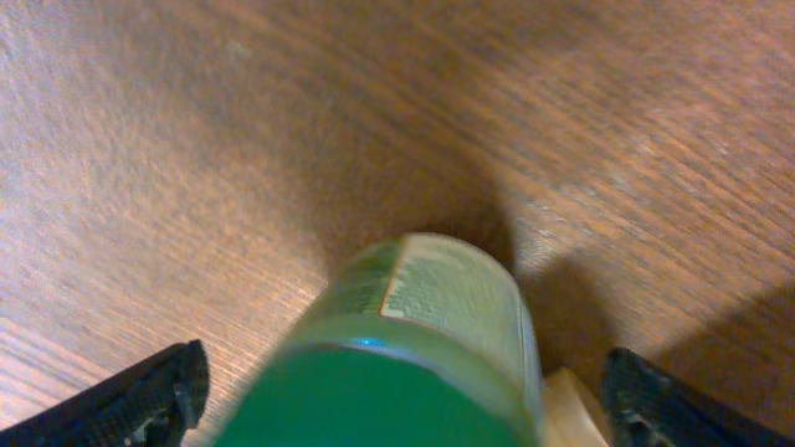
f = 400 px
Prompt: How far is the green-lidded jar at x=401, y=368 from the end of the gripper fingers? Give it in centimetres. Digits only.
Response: 2.7

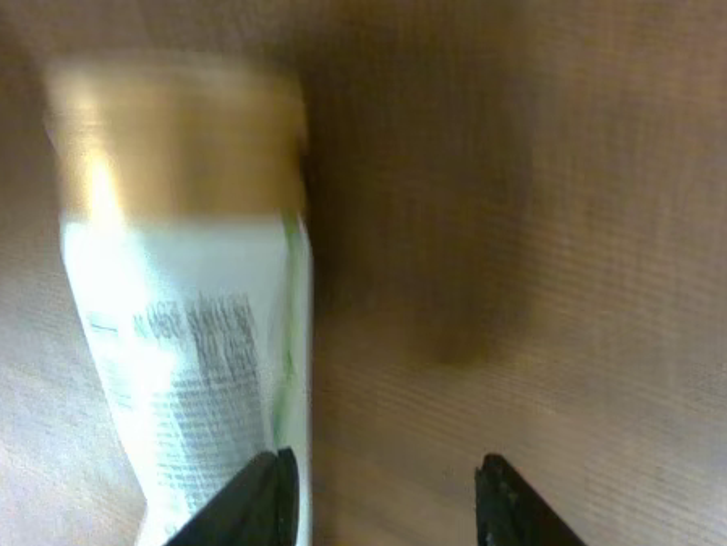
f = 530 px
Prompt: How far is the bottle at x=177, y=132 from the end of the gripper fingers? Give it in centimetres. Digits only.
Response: 7.2

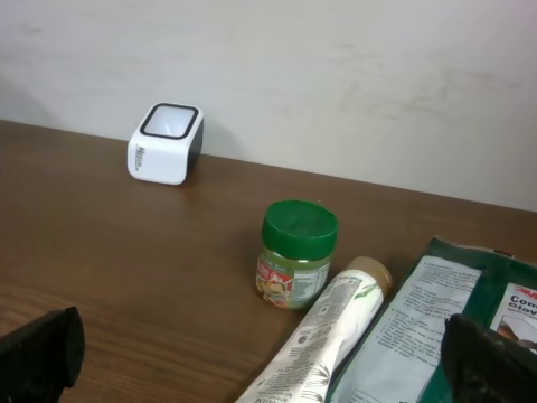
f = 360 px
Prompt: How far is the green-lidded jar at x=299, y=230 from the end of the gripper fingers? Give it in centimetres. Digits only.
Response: 21.6

